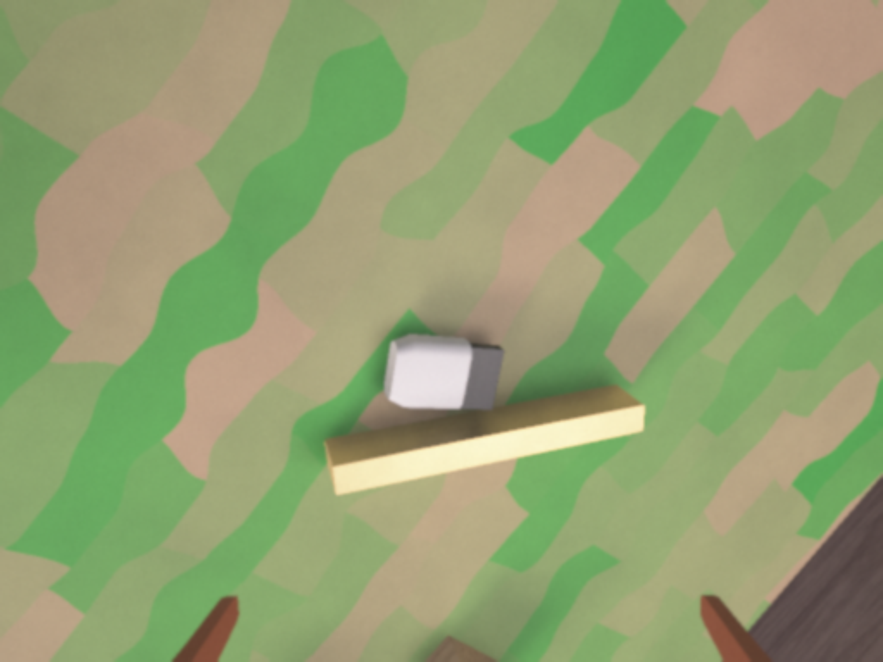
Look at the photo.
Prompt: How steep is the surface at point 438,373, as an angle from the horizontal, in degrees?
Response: 0

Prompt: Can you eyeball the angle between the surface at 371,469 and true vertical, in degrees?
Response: 89

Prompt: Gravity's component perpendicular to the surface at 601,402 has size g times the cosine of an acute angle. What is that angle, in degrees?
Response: 90

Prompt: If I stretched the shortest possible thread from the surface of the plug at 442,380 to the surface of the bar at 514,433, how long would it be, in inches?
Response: 0.2

